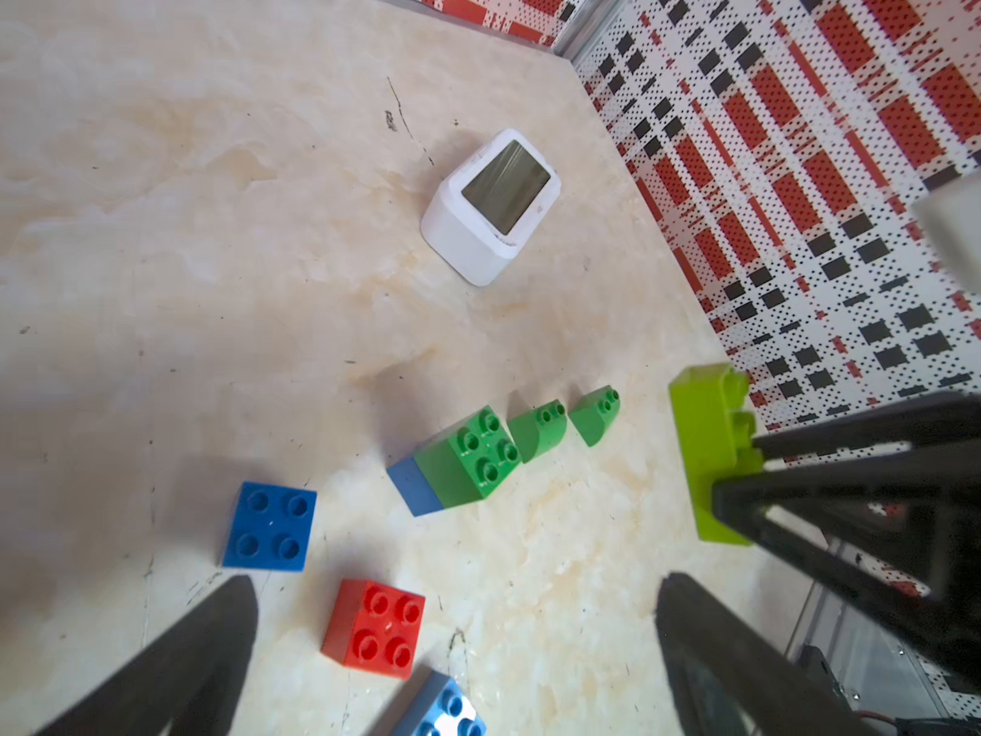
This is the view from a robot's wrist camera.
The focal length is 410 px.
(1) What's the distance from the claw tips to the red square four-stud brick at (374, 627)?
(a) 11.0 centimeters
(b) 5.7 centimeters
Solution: a
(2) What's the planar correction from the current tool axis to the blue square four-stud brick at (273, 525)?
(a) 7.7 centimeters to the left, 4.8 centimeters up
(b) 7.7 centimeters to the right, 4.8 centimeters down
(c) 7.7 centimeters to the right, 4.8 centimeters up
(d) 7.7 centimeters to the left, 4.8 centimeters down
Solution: d
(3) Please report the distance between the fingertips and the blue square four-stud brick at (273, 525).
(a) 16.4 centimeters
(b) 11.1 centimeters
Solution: b
